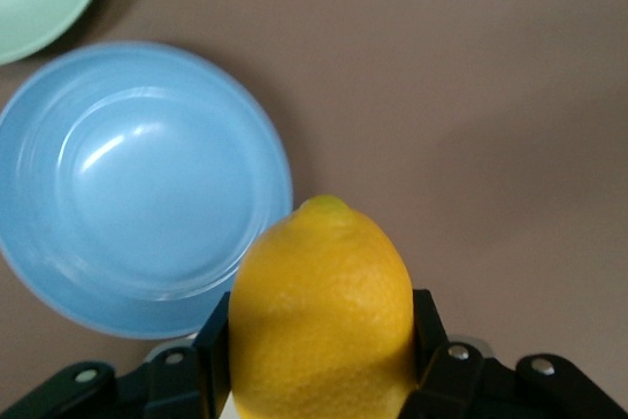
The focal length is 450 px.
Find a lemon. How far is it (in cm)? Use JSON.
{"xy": [321, 311], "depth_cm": 12.0}
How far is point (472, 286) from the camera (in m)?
0.331
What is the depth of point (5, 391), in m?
0.344
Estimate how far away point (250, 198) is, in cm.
30.5
